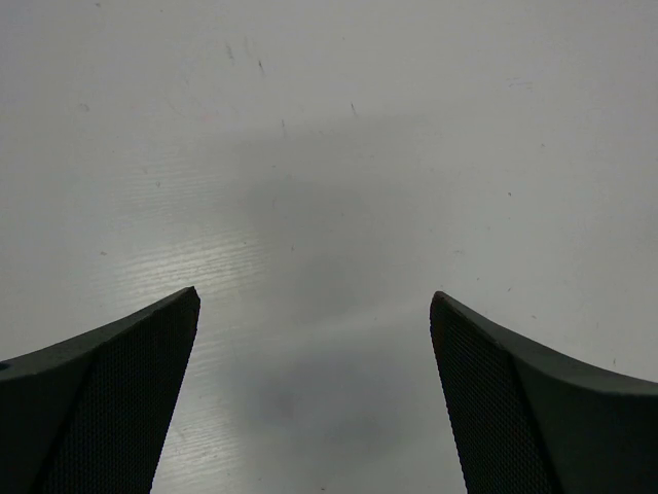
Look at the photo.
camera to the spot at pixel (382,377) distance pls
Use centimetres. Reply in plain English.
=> The distance between the lens and the spot at pixel (382,377) is 32.0 centimetres.
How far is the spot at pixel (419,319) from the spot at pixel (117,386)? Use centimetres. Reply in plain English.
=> The real-world distance between the spot at pixel (419,319) and the spot at pixel (117,386) is approximately 27.1 centimetres.
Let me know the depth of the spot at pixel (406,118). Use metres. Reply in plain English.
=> Measured from the camera, the spot at pixel (406,118) is 0.360 metres away.
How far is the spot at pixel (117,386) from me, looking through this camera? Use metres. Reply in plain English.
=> The spot at pixel (117,386) lies at roughly 0.095 metres from the camera.
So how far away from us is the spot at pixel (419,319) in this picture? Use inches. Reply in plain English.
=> The spot at pixel (419,319) has a depth from the camera of 13.1 inches.
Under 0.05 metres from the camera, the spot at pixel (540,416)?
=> nope
